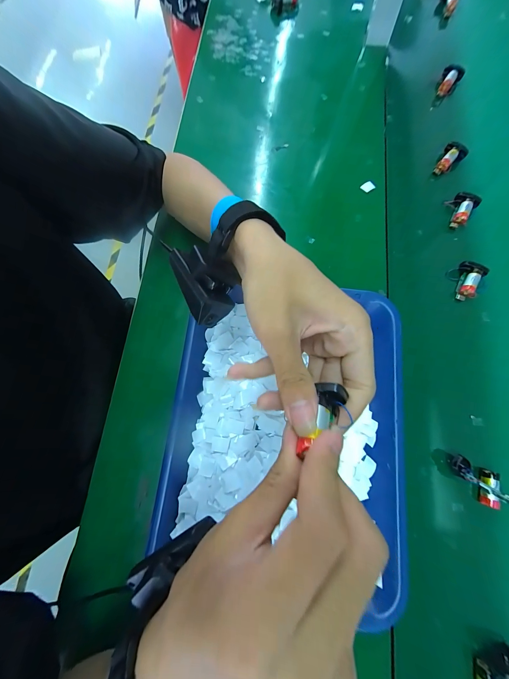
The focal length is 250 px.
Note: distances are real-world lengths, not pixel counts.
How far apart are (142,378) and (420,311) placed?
0.52 m

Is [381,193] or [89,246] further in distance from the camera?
[381,193]

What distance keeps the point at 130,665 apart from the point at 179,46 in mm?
1589

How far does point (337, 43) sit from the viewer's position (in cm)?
47.0

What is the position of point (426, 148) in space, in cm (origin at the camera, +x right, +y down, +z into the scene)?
(27.5, -30.5, 40.4)

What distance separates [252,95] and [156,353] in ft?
1.54

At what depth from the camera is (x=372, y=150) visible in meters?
0.41

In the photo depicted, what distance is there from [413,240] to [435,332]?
22.9 centimetres

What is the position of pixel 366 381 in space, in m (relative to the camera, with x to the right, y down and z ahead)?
(0.067, 0.025, 0.150)

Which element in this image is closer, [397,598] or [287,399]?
[287,399]

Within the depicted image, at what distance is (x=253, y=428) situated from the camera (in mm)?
295

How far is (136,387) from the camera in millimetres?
347

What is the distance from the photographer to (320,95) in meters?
0.43

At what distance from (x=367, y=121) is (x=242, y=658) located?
604mm

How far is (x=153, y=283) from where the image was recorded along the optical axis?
0.36m

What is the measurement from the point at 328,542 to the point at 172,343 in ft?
1.02

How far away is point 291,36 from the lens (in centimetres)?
47.5

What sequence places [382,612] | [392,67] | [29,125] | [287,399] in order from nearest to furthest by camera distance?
[287,399] < [29,125] < [382,612] < [392,67]

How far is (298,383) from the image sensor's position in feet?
0.47

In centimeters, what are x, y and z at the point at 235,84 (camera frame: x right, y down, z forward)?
(-3.4, -44.7, 44.5)

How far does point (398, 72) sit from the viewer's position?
46.8 centimetres

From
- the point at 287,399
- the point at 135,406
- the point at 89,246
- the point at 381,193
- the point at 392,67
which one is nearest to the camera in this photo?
the point at 287,399

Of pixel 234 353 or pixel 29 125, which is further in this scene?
pixel 234 353
